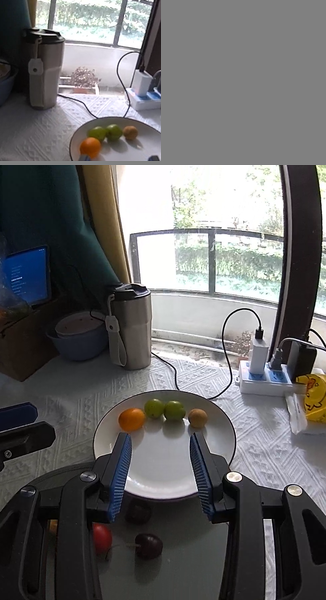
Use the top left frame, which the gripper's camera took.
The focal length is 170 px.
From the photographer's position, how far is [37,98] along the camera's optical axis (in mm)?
337

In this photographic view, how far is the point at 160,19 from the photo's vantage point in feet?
1.464

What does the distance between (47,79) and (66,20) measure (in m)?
1.599

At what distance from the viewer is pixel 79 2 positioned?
1714 millimetres

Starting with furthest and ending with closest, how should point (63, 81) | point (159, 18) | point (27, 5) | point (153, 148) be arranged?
1. point (63, 81)
2. point (159, 18)
3. point (27, 5)
4. point (153, 148)

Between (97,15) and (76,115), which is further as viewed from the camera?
(97,15)

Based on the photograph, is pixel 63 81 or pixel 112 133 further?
pixel 63 81

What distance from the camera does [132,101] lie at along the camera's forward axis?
41.7cm

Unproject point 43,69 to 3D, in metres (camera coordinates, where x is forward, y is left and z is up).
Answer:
(0.321, 0.071, 0.022)

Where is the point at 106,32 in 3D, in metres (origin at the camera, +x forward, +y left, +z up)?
(1.875, -0.266, 0.552)

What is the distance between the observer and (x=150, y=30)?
19.11 inches

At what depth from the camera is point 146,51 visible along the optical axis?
50.5 cm

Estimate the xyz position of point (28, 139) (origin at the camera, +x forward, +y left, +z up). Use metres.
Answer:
(0.287, 0.097, -0.101)

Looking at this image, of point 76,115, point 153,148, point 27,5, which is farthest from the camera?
point 76,115

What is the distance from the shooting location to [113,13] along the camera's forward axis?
1.786 metres

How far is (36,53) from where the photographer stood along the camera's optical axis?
0.302 m

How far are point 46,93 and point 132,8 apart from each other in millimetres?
1757

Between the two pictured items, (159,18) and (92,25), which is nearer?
(159,18)

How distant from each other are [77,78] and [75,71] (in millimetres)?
183

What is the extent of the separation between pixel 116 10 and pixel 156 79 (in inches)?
60.89

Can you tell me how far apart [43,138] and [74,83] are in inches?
55.29

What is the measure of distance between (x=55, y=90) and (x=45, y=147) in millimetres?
135

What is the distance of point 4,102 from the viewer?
0.379 m
